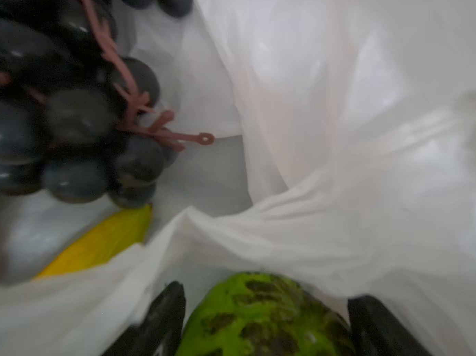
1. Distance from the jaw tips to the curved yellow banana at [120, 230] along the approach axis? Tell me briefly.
About 2.0 centimeters, forward only.
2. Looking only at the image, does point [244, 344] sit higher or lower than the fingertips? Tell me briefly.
In the image, point [244, 344] appears lower than the fingertips.
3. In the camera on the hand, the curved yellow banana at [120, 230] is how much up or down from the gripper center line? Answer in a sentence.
I'd say 1.3 centimeters up.
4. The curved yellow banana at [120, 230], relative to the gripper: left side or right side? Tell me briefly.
Left!
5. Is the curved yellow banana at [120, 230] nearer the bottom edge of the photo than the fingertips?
No.
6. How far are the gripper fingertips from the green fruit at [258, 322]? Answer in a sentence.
The green fruit at [258, 322] is 2.7 centimeters away.
